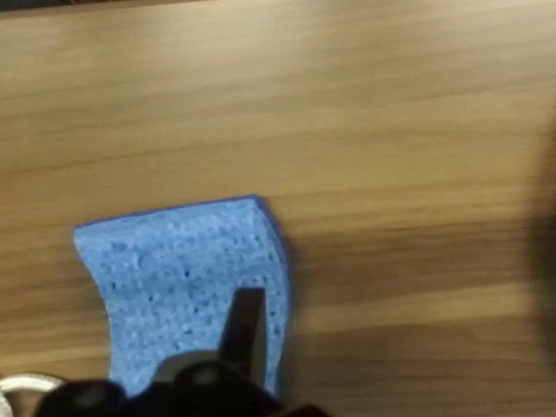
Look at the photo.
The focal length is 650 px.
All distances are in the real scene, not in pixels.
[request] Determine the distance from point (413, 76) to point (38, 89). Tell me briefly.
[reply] Straight-line distance, point (413, 76) to point (38, 89): 13.6 centimeters.
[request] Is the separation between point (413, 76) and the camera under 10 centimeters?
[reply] no
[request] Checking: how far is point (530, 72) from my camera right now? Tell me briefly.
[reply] The distance from the camera to point (530, 72) is 23.5 centimeters.
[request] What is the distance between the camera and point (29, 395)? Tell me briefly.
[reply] Point (29, 395) has a depth from the camera of 25.4 centimeters.
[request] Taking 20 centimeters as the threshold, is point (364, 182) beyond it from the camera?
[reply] yes
